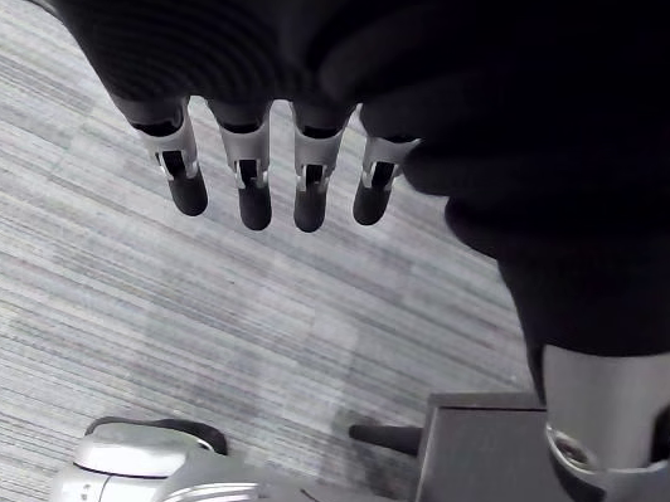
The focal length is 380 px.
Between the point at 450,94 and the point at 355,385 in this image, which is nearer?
the point at 450,94

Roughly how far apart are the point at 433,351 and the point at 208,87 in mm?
708

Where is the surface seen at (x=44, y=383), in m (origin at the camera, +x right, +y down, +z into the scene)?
(-0.394, 0.179, 0.496)

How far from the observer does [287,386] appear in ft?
1.983

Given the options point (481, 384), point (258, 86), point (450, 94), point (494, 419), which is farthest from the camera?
point (481, 384)

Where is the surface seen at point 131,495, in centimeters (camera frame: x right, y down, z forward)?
(-13.9, 16.7, 24.7)

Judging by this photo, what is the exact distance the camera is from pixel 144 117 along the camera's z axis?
0.108 metres

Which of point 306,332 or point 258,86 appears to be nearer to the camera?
point 258,86

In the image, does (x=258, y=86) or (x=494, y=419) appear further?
(x=494, y=419)

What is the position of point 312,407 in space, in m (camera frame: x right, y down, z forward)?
(-0.036, 0.257, 0.609)

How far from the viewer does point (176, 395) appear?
54.6cm

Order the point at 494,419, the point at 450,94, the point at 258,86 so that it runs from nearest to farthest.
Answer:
the point at 450,94 < the point at 258,86 < the point at 494,419

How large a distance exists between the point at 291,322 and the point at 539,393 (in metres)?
0.577

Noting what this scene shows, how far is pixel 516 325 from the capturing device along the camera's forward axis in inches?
31.48

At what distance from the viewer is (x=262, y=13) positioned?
5.7cm

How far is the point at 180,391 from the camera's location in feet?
1.802

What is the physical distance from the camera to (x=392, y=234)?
759mm

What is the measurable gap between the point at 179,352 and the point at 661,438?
58.8cm

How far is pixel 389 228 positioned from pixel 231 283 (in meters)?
0.328

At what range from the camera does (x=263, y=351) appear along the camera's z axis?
0.607m

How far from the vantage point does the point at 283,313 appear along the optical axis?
0.638 metres

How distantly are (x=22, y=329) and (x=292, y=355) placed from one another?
1.257 ft

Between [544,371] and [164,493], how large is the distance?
0.196 m
